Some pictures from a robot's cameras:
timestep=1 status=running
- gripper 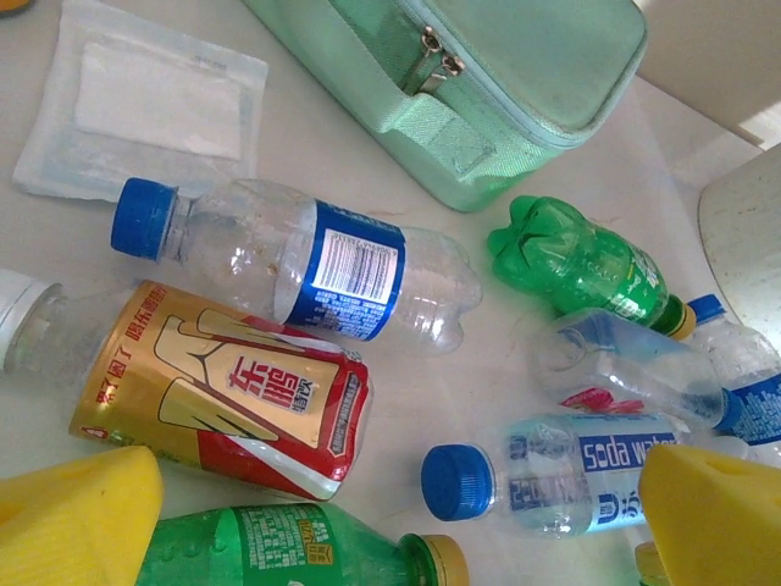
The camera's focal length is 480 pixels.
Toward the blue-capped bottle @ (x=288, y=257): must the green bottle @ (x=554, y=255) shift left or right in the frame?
left
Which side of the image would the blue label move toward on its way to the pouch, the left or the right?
right
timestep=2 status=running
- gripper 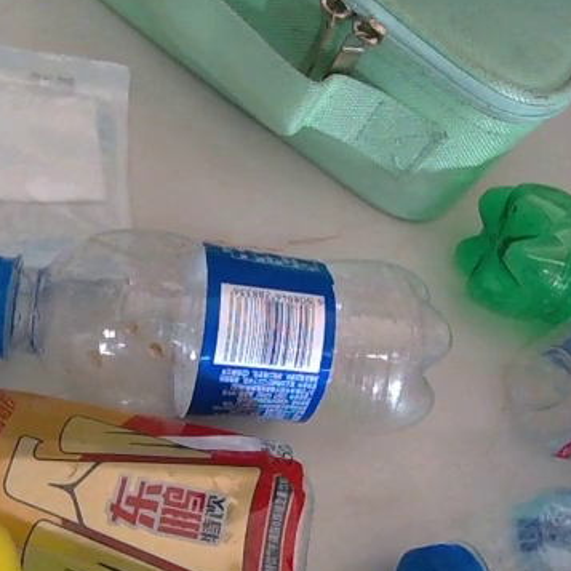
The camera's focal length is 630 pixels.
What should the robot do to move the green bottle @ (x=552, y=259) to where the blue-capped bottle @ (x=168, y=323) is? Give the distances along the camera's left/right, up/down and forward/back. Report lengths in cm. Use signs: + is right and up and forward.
-14.1, -2.7, -8.6
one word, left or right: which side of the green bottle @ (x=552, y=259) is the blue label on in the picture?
left
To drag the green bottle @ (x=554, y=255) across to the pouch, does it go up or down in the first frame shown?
up
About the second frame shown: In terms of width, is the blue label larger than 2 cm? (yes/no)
yes
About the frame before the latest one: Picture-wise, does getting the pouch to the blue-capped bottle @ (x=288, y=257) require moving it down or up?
down
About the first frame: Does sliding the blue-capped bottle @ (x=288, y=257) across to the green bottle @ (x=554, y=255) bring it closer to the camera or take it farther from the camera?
farther
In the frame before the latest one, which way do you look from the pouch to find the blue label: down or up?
down
